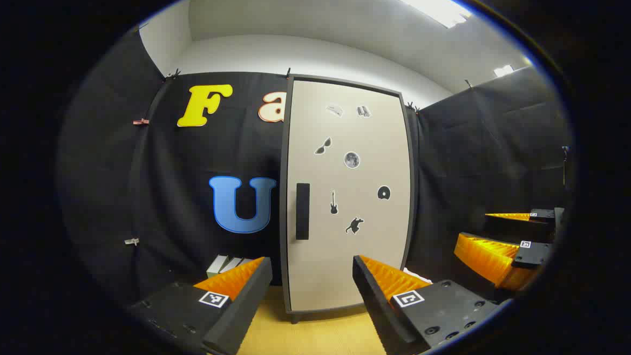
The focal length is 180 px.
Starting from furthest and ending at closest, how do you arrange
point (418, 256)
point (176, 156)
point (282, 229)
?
point (418, 256) → point (176, 156) → point (282, 229)

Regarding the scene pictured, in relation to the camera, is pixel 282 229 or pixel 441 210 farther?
pixel 441 210

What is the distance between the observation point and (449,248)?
0.776 metres

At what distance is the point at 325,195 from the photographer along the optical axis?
0.457 m

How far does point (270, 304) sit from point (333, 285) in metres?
0.414

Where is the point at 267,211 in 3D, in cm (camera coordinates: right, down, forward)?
(-25.5, 20.4, 87.8)

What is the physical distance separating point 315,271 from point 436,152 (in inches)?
47.41

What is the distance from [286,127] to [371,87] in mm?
369

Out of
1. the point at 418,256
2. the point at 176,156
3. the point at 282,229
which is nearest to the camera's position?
the point at 282,229

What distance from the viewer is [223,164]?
2.724ft

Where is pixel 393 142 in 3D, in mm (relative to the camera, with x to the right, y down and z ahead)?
(254, -127, 508)

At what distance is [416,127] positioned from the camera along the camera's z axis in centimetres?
119.3

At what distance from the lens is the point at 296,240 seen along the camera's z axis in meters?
0.433

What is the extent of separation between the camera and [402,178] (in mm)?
499

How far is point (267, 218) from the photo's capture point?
0.871m

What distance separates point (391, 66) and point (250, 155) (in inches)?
72.15

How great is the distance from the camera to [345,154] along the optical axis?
1.570 ft

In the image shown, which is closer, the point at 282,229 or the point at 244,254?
the point at 282,229

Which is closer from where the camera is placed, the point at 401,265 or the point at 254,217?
the point at 401,265

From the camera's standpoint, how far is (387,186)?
48.8cm

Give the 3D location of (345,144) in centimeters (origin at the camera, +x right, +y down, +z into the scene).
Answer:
(8.6, -10.6, 48.2)

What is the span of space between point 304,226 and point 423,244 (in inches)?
41.13

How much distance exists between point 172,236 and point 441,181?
177.1cm
